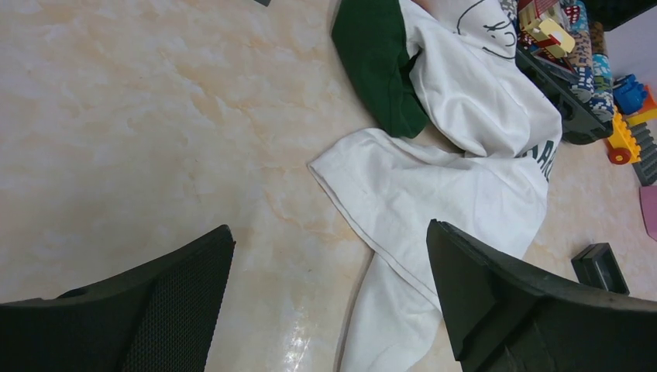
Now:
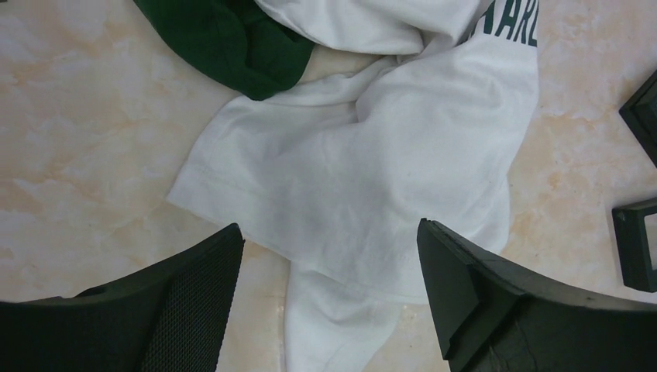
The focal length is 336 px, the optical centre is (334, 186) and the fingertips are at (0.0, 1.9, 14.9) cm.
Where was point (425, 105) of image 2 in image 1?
[495, 181]
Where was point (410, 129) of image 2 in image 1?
[484, 191]
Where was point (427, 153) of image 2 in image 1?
[491, 210]
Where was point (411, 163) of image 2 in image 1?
[482, 212]
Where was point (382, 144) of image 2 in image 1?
[469, 191]
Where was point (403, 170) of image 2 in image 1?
[477, 214]
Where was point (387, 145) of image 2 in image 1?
[472, 193]
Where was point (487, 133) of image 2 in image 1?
[519, 220]
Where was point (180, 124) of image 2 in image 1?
[333, 124]
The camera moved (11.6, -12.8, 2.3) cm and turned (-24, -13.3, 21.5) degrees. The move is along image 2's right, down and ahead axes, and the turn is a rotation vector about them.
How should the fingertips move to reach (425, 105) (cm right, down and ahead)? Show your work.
Match in image 1: (495, 181)
Lens distortion: small
Without the rotation = (495, 181) rotated by (24, 13.3, -21.5) degrees = (592, -83)
Shift in y = -83 - 105 = -188 px
Pixels from centre = -83 - 186 = -269 px
Depth = (focal length * move down - pixels from centre * move ahead) / shift = (336 * (-12.8) - (-269) * 2.3) / (-188) = (-4300.8 - (-618.7)) / (-188) = -3682.1 / (-188) = 19.6 cm
Right of the camera = (x - centre x) * depth / focal length = (425 - 334) * 19.6 / 336 = 5.3 cm
Down from the camera = (y - centre y) * depth / focal length = (105 - 186) * 19.6 / 336 = -4.7 cm
Offset = (right, down, depth) - fingertips = (5.3, -4.7, 19.6) - (0.0, 1.9, 14.9) = (5.3, -6.6, 4.7) cm
If I closed now, would that point be between the fingertips? no
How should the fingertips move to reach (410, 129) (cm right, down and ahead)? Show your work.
Match in image 1: (484, 191)
Lens distortion: small
Without the rotation = (484, 191) rotated by (24, 13.3, -21.5) degrees = (577, -60)
Shift in y = -60 - 129 = -189 px
Pixels from centre = -60 - 186 = -246 px
Depth = (focal length * move down - pixels from centre * move ahead) / shift = (336 * (-12.8) - (-246) * 2.3) / (-189) = (-4300.8 - (-565.8)) / (-189) = -3735 / (-189) = 19.8 cm
Right of the camera = (x - centre x) * depth / focal length = (410 - 334) * 19.8 / 336 = 4.5 cm
Down from the camera = (y - centre y) * depth / focal length = (129 - 186) * 19.8 / 336 = -3.4 cm
Offset = (right, down, depth) - fingertips = (4.5, -3.4, 19.8) - (0.0, 1.9, 14.9) = (4.5, -5.3, 4.9) cm
If I closed now, would that point be between the fingertips? no
